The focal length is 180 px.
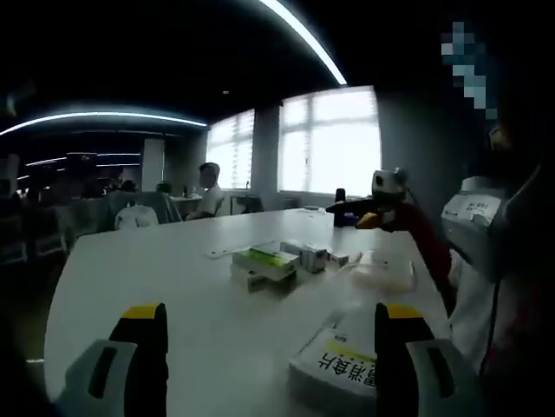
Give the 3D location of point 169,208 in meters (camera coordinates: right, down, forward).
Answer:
(-0.741, -0.084, 1.136)

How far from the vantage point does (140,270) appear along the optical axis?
35.8cm

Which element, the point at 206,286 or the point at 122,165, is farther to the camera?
the point at 122,165

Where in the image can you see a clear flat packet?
[381, 274]

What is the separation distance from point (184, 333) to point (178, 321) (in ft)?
0.104

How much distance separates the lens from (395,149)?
1947mm

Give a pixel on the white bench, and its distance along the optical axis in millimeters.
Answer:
[173, 278], 354 millimeters

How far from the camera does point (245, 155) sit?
3661mm

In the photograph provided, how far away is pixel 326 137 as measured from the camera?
102.28 inches

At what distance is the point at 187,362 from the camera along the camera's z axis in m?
0.152

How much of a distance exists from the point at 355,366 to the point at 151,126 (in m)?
6.059

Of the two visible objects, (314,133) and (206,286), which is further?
(314,133)

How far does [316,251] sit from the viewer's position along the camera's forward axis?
0.433m

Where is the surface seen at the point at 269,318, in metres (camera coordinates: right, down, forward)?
(-0.010, 0.153, 0.261)

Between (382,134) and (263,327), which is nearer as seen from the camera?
(263,327)

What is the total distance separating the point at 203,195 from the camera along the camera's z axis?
1.896 m

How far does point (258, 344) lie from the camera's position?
0.669 feet

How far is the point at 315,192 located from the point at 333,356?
9.398 feet

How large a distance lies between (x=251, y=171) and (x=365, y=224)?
346.4 cm
